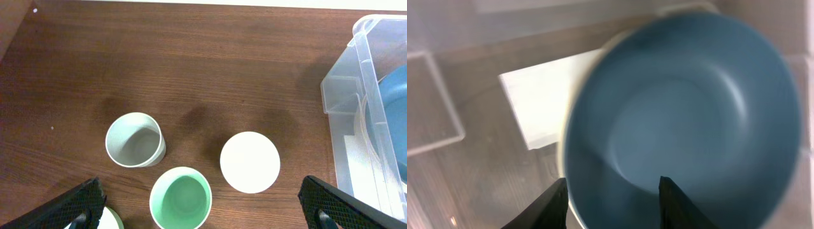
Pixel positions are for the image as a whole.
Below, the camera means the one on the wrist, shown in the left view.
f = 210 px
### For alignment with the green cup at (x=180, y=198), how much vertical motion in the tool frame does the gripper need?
Down 193 mm

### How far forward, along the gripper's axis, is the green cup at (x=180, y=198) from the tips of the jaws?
166 mm

